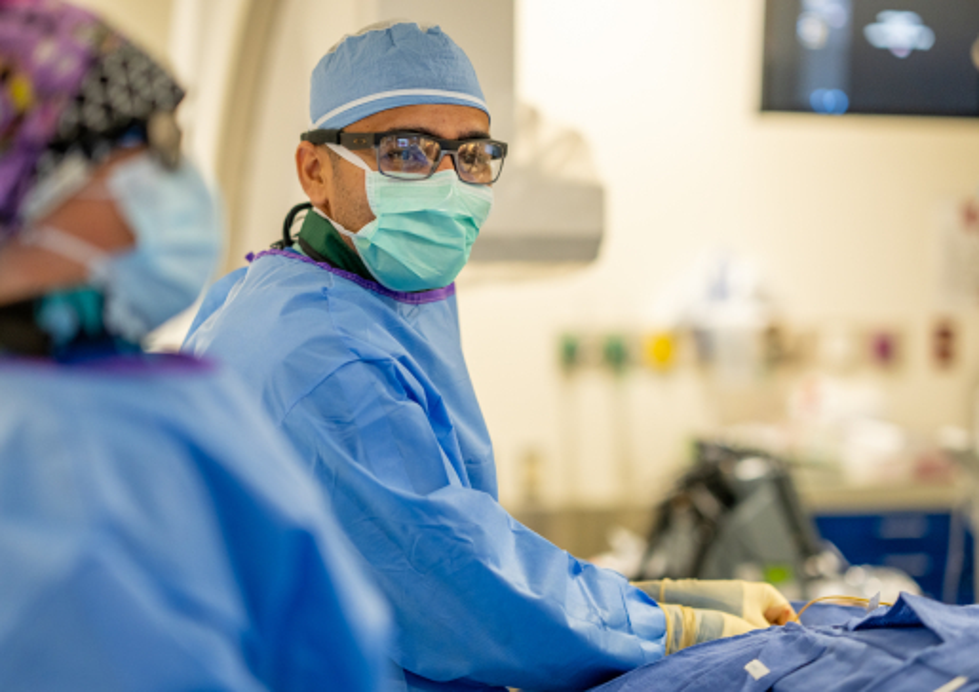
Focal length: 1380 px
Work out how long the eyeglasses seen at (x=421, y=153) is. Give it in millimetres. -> 179mm
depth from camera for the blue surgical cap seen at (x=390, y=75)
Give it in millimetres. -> 1226mm
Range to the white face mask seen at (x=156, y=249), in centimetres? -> 83.9cm
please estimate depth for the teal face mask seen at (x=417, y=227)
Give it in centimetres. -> 121.2cm
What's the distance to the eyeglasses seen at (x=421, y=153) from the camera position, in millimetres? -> 1217mm
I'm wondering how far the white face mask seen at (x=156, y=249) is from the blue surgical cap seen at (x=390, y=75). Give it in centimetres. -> 44.3cm
